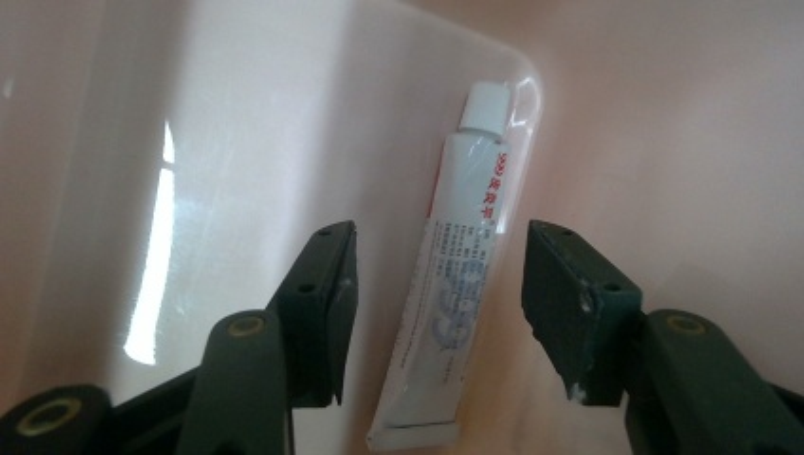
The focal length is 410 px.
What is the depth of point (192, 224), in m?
0.129
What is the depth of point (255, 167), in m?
0.132
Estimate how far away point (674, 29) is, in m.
0.101
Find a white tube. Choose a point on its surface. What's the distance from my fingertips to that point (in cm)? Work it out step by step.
Where the fingertips would meet: at (437, 255), depth: about 11.4 cm
White tube: at (414, 419), depth: about 14.6 cm
Forward = object depth - fingertip depth = 14.6 - 11.4 = 3.2 cm
Right of the fingertips: about -0.5 cm
Down from the fingertips: about 6.1 cm
Straight-line distance = sqrt(forward^2 + right^2 + down^2) = sqrt(3.2^2 + (-0.5)^2 + 6.1^2) = 6.9 cm
